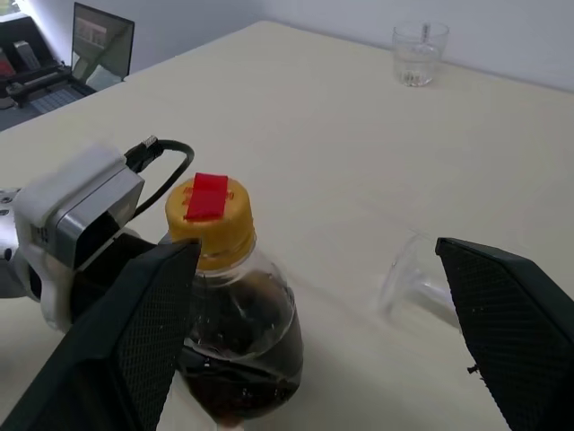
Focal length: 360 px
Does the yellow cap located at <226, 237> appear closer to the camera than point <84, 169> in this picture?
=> Yes
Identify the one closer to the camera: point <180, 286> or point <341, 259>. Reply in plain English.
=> Point <180, 286> is closer to the camera.
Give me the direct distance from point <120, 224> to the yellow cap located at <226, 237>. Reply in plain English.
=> ~7.4 centimetres
